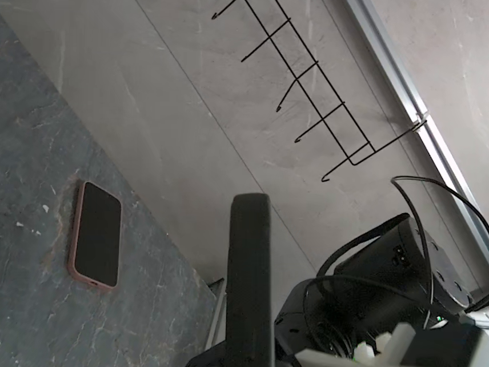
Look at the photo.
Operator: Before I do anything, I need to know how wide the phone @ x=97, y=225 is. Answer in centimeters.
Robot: Approx. 7 centimeters.
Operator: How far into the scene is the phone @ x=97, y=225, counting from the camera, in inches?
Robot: Approx. 22 inches.
